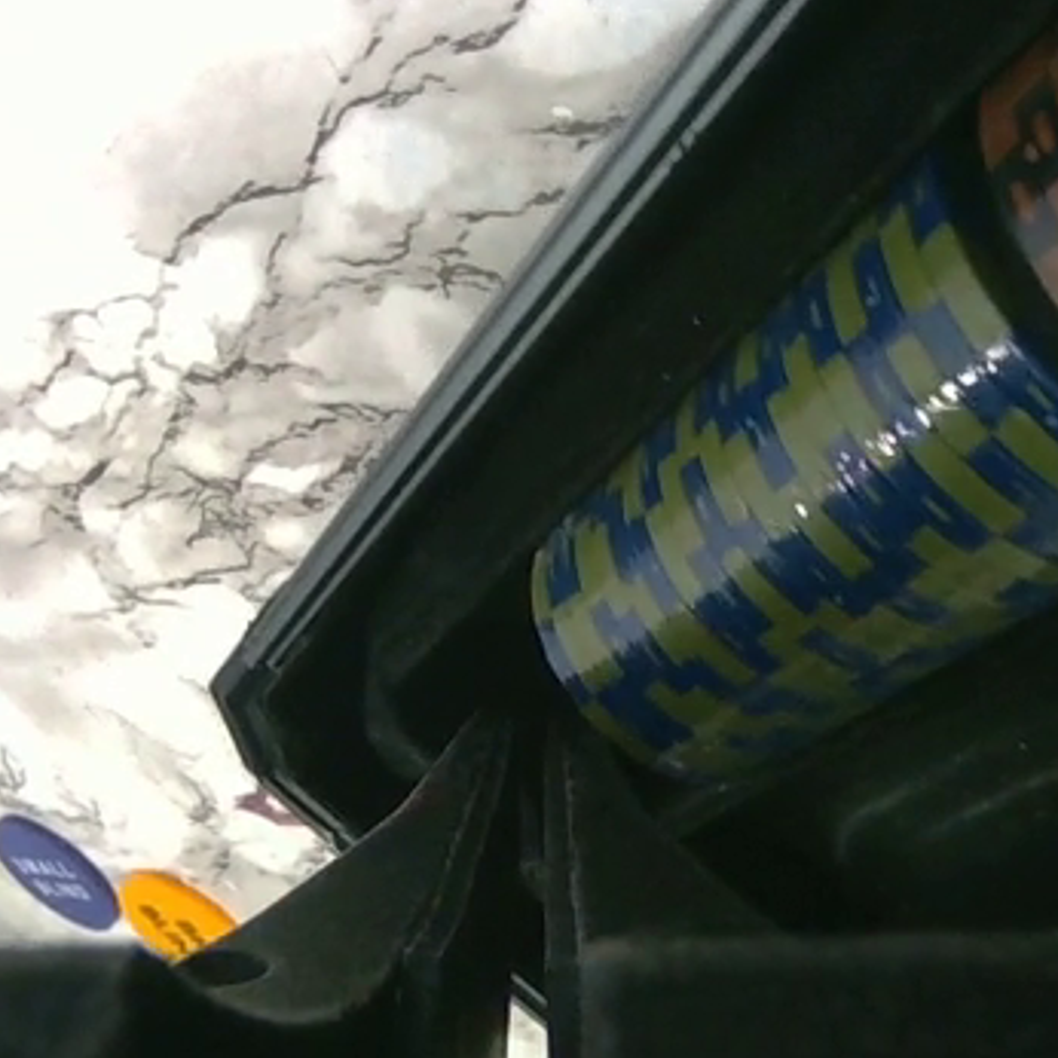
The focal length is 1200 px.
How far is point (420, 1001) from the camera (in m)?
0.071
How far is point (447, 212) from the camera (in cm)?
16.0
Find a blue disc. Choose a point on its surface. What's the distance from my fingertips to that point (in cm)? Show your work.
Where the fingertips would meet: at (534, 735), depth ~ 14.9 cm
Blue disc: at (32, 851), depth ~ 36.4 cm
Ahead = object depth - fingertip depth = 36.4 - 14.9 = 21.5 cm
Right of the fingertips ~ -16.2 cm
Down from the fingertips ~ 6.4 cm
Straight-line distance = sqrt(ahead**2 + right**2 + down**2) = sqrt(21.5**2 + (-16.2)**2 + 6.4**2) = 27.7 cm
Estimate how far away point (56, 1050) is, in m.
0.033
